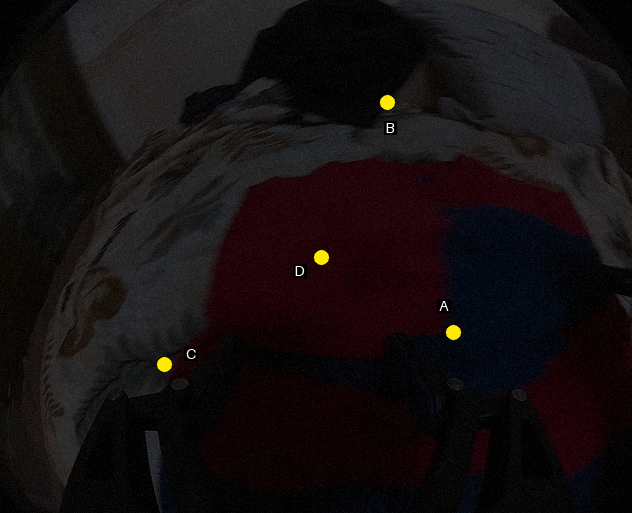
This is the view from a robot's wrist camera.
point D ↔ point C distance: 14.2 cm
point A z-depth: 11.1 cm
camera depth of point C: 14.8 cm
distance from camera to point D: 15.7 cm
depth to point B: 37.5 cm
